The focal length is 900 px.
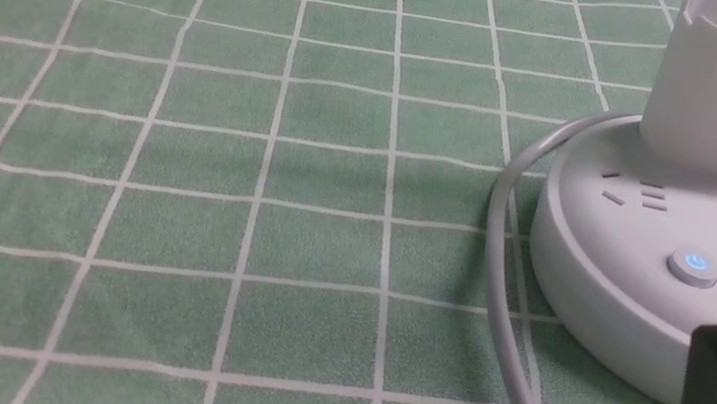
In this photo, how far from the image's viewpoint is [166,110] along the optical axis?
0.37 meters

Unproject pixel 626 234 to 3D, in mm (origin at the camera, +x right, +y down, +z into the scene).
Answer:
(87, 10, 290)

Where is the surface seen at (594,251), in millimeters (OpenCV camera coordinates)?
(76, 16, 287)

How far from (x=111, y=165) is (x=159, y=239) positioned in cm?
4.4

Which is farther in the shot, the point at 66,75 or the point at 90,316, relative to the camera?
the point at 66,75

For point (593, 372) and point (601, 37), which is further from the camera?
point (601, 37)

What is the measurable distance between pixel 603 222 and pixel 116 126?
19.0cm

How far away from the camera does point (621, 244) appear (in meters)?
0.29

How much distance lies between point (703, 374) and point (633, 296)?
17.4 cm

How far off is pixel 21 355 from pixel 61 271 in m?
0.03

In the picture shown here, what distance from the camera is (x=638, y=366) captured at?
0.906 ft

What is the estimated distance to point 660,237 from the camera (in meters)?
0.29

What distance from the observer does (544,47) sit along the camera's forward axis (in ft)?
1.46

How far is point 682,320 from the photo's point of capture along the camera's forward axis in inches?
10.52

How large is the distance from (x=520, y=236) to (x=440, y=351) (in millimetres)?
65

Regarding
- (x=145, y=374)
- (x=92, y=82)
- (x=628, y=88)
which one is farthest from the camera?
(x=628, y=88)

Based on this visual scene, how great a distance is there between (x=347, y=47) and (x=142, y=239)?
0.15 m

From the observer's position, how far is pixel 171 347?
27.9cm

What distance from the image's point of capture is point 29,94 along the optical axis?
37.0cm

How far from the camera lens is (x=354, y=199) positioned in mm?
340

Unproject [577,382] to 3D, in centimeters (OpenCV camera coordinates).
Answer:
(6.8, 5.6, 28.3)

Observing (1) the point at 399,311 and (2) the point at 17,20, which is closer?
(1) the point at 399,311

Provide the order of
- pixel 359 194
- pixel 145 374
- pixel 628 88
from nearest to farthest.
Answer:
pixel 145 374, pixel 359 194, pixel 628 88
